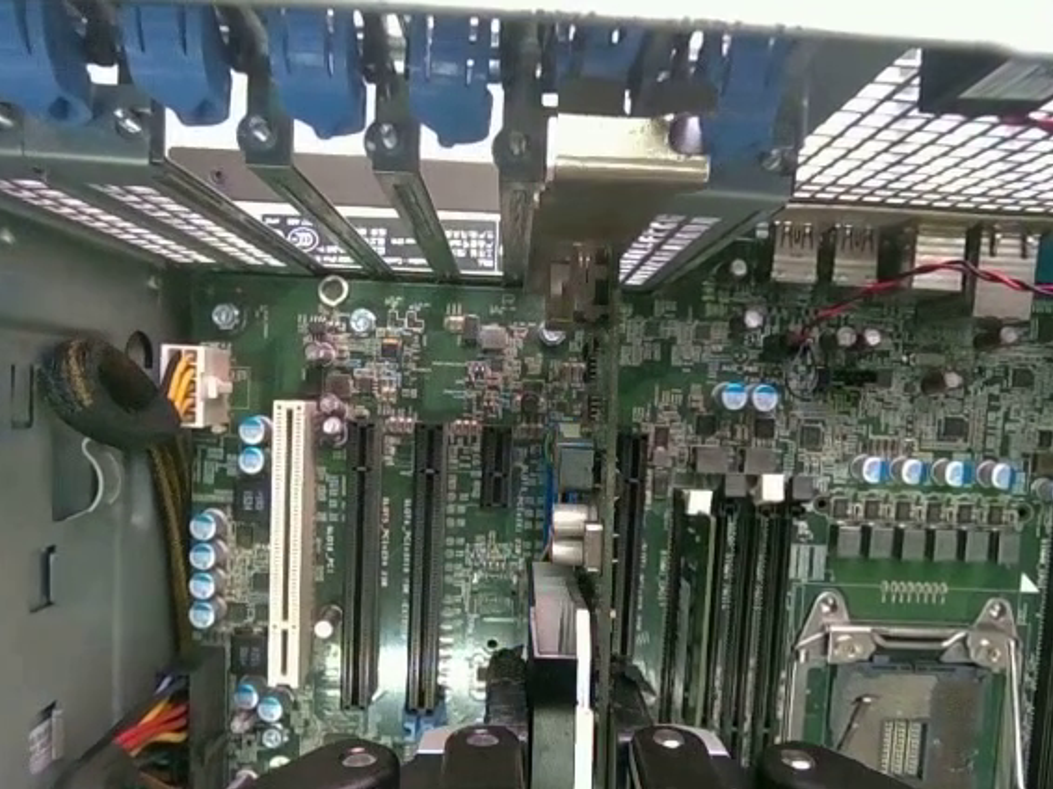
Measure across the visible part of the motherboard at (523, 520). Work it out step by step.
True size ~ 27.5 cm
Opposite edges: (195, 499), (1050, 556)
Size in the image = sqrt((1050 - 195)**2 + (556 - 499)**2) = 857 px
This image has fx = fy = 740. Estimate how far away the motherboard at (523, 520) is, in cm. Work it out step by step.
Depth = focal length * true size / size in the image = 740 * 27.5 / 857 = 23.7 cm
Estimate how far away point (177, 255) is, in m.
0.197
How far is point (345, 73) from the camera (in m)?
0.102
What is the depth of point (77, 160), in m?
0.116
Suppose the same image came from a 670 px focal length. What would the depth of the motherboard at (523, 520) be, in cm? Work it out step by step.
Depth = focal length * true size / size in the image = 670 * 27.5 / 857 = 21.5 cm
